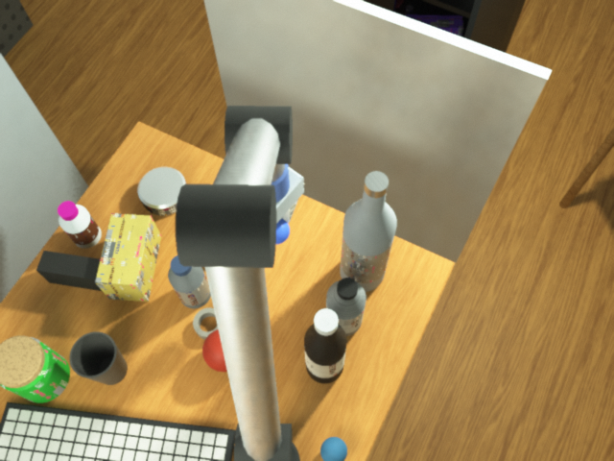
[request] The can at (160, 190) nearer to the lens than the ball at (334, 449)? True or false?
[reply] false
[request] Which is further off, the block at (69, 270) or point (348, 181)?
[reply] point (348, 181)
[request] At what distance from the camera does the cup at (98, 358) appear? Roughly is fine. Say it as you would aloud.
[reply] one hundred centimetres
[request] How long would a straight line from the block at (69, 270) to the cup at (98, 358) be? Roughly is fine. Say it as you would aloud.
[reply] fifteen centimetres
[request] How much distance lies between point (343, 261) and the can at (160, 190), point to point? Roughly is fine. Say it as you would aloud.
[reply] thirty-five centimetres
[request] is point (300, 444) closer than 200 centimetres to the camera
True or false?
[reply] true
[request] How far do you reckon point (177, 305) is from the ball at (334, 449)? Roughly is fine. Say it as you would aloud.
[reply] thirty-five centimetres
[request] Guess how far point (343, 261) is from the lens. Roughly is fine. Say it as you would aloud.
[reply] one hundred centimetres
